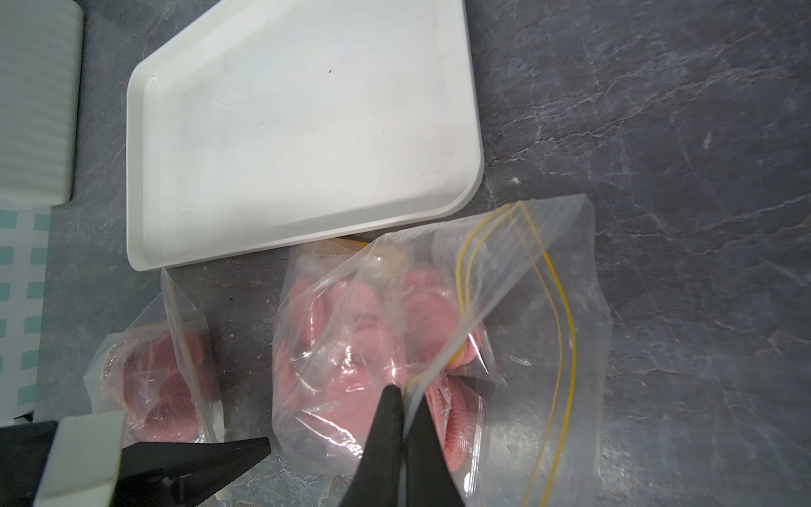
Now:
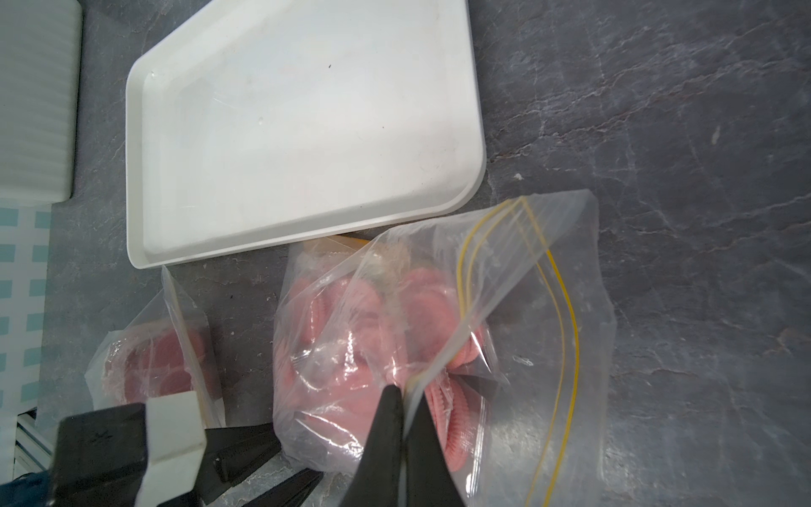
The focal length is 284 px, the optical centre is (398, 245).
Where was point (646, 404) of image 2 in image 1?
[641, 404]
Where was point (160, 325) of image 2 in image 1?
[160, 328]
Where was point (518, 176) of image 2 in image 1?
[516, 180]
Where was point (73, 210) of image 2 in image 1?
[73, 212]
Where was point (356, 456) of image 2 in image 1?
[356, 456]
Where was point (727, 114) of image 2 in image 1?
[718, 120]
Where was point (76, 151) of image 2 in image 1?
[76, 154]
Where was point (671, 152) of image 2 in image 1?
[664, 157]
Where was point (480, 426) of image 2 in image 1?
[478, 426]
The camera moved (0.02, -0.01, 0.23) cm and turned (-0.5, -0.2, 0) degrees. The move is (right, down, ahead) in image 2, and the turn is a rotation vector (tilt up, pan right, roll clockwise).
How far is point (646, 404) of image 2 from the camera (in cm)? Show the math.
In image 1: (641, 404)
Lens distortion: small, but non-square pixels can throw off triangulation
Estimated depth ≈ 14.0 cm
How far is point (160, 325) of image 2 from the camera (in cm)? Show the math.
In image 1: (160, 328)
Lens distortion: small
With the camera's turn undone = (160, 328) rotated by (0.5, 0.2, 0) degrees = (162, 325)
Parallax in x = 162 - 160 = 2 px, too small to triangulate
Estimated depth ≈ 27.1 cm
